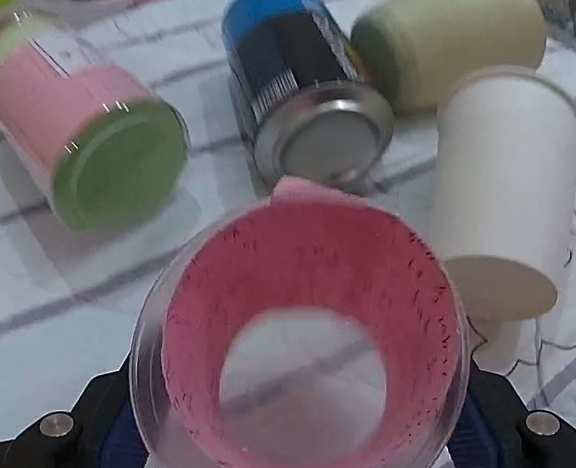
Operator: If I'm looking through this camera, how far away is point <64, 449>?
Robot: 7.0 centimetres
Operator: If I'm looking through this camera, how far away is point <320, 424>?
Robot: 16.2 centimetres
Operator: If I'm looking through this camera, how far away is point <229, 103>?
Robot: 26.9 centimetres
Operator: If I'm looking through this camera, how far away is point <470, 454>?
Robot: 8.3 centimetres
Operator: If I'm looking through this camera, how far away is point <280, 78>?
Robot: 19.5 centimetres
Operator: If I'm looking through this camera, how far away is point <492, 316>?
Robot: 18.0 centimetres
